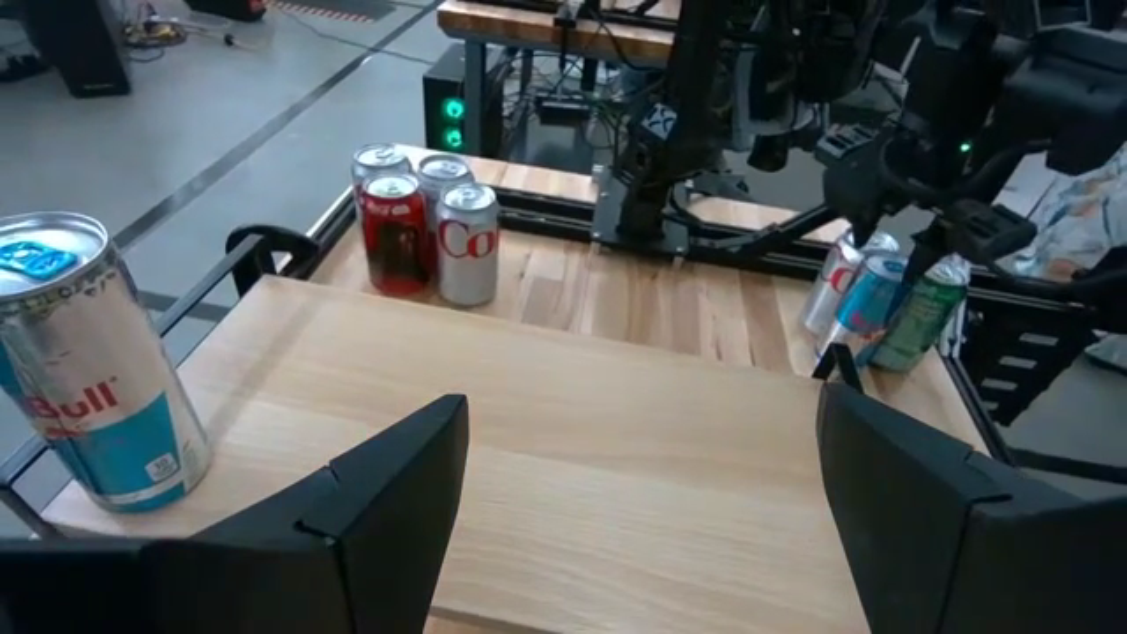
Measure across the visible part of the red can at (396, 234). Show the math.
Actual size ≈ 6.4 cm
Opposite edges: (365, 237), (427, 233)
Size in the image = √((427 − 365)² + (237 − 233)²) = 62 px
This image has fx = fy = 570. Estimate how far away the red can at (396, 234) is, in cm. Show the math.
Depth = focal length × actual size / size in the image = 570 × 6.4 / 62 = 58.8 cm
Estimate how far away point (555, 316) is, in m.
0.639
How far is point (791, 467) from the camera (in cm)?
33.7
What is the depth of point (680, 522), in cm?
30.2
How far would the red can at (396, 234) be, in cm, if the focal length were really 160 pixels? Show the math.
Depth = focal length × actual size / size in the image = 160 × 6.4 / 62 = 16.5 cm
